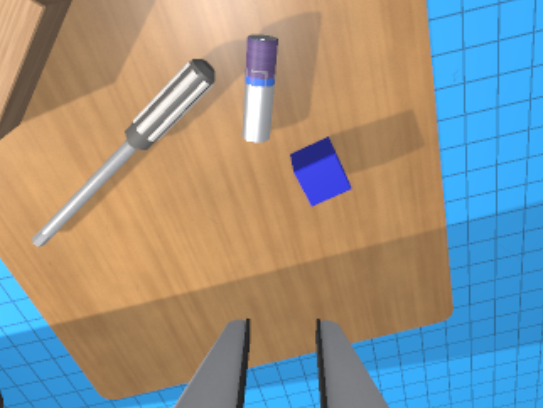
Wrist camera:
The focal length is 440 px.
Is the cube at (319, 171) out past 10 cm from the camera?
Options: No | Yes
Yes

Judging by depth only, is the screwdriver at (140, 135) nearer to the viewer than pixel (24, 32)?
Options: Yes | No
No

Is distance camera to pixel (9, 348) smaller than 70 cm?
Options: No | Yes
Yes

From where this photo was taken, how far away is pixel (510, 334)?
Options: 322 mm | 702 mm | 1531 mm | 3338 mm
322 mm

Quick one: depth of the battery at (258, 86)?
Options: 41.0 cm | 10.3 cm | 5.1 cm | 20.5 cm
20.5 cm

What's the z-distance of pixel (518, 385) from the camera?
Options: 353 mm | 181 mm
353 mm

